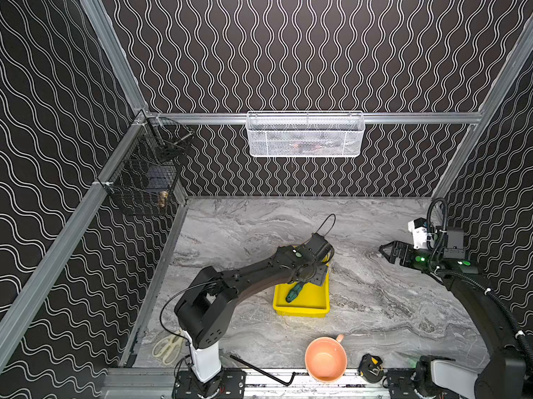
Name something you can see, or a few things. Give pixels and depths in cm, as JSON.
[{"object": "pink ceramic mug", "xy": [325, 358], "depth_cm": 80.2}, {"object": "black allen key", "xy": [287, 383], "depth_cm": 76.3}, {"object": "aluminium front rail", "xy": [477, 387], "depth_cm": 46.7}]
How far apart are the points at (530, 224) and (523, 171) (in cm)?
15.9
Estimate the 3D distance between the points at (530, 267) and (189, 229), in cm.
117.9
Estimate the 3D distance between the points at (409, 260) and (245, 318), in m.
0.548
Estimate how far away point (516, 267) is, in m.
0.801
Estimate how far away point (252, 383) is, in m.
0.774
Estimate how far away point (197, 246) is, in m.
1.086
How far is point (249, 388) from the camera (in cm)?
76.2
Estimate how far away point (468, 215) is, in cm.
103.6
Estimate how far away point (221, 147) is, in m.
1.081
